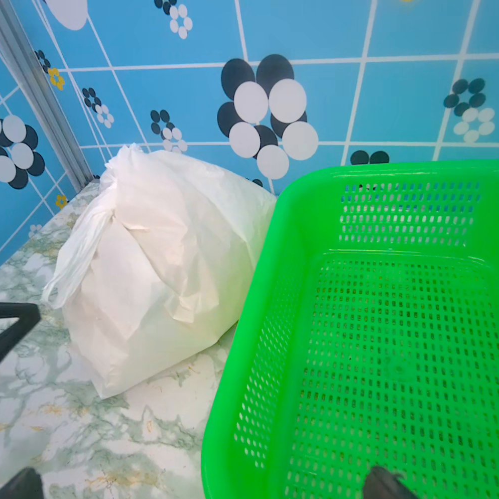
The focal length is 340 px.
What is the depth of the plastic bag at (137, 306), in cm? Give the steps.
Actual span ≈ 26.7 cm
Edges: (96, 389), (209, 164)
Span in pixels = √((209 − 96)² + (389 − 164)²) = 252 px
Depth = focal length × actual span / span in pixels = 340 × 26.7 / 252 = 36.0 cm
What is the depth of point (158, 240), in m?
0.337
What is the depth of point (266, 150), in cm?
54.4
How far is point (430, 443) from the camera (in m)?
0.276
